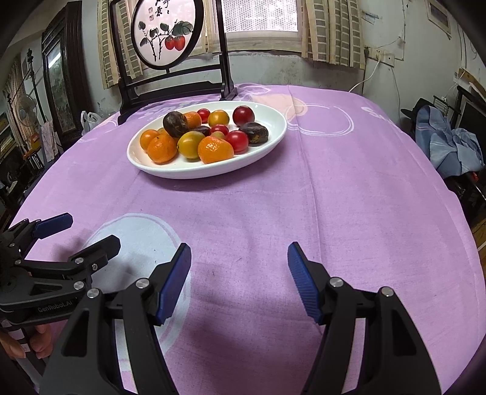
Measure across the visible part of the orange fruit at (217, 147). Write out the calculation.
True size ≈ 4.0 cm
Endpoints: (197, 152), (231, 144)
Size in pixels = √((231 − 197)² + (152 − 144)²) = 35 px
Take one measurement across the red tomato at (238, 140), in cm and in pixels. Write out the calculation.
True size ≈ 3.0 cm
Endpoints: (231, 131), (245, 149)
Size in pixels = √((245 − 231)² + (149 − 131)²) = 23 px
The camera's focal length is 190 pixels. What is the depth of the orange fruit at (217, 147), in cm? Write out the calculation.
Distance from the camera = focal length × true size ÷ size in pixels = 190 × 4.0 ÷ 35 = 21.7 cm
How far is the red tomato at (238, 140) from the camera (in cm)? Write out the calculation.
Distance from the camera = focal length × true size ÷ size in pixels = 190 × 3.0 ÷ 23 = 24.8 cm
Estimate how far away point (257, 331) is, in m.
0.107
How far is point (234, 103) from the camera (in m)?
0.352
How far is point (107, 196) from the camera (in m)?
0.219
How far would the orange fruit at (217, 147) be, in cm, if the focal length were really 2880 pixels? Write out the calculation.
Distance from the camera = focal length × true size ÷ size in pixels = 2880 × 4.0 ÷ 35 = 329.1 cm
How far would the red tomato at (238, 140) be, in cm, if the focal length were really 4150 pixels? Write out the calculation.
Distance from the camera = focal length × true size ÷ size in pixels = 4150 × 3.0 ÷ 23 = 541.3 cm
